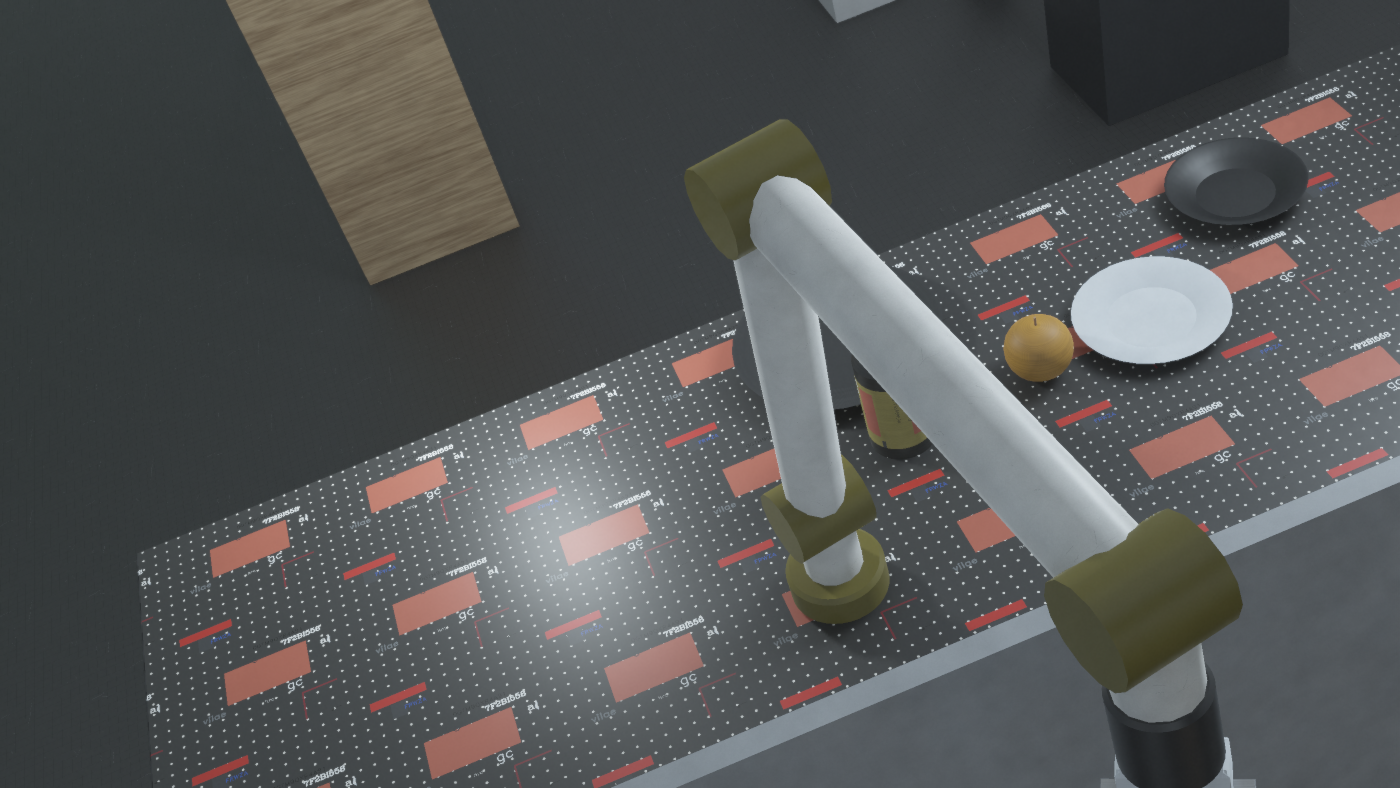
How far away does the plate @ (1236, 181) sit from the point where this was shot (m)? Leave out the unit. Answer: 1.72
Depth of the surface at (619, 262) from the viewer (m)? Leave out the unit. Answer: 3.25
Figure out whether the surface at (1191, 486) or the surface at (1252, 210) is nearer the camera. Answer: surface at (1191, 486)
I want to know how far the plate @ (1236, 181) is from the surface at (1191, 486). [m] Leave out the unit. Answer: 0.43
how far away is the surface at (1033, 334) from the camera in this shot
[m] Leave out the unit. Answer: 1.55
Determine whether the surface at (890, 258) is positioned at a distance of less than 3 metres from the camera. (Y/N) Answer: Y
Where along the depth axis is the surface at (286, 198), counting from the camera (m)? Leave out the unit. Answer: 3.71
